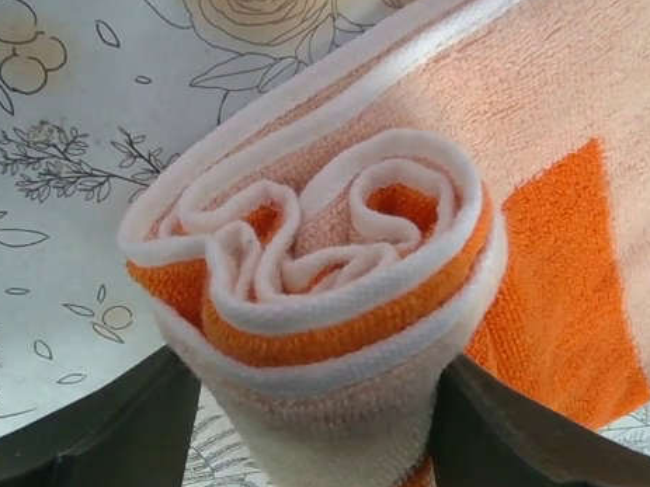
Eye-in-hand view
1. Teleop check — nudging the hand 2.1 centimeters forward, would it still be short of the towel at (595,240)? Yes or no?
Yes
2. What lateral correction lines the TCP up with the towel at (595,240)? Use centimeters.
Right 9 centimeters
